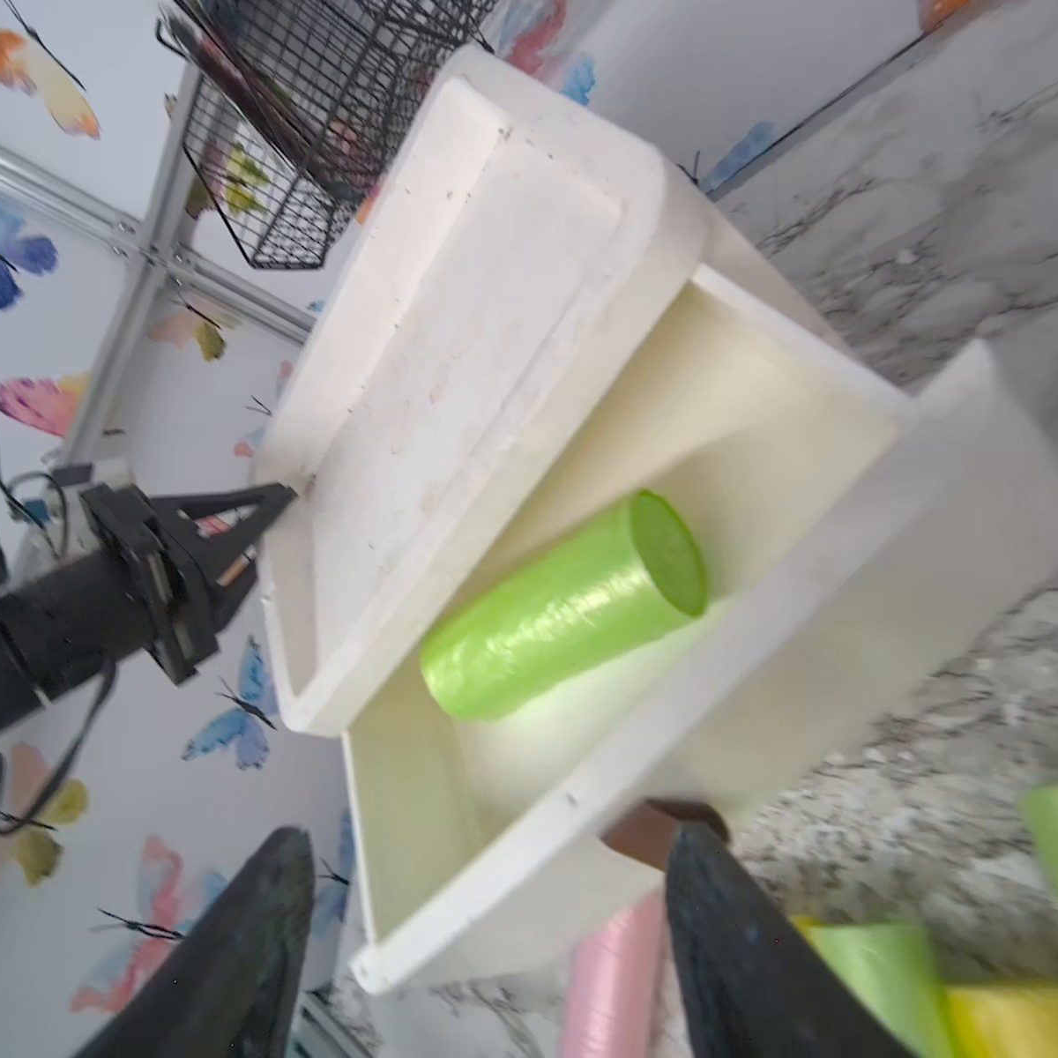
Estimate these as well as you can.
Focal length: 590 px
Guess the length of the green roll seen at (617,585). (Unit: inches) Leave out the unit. 5.1
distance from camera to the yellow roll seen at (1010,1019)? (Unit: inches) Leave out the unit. 8.5
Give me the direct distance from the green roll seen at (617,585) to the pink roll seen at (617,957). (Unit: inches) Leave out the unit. 10.0
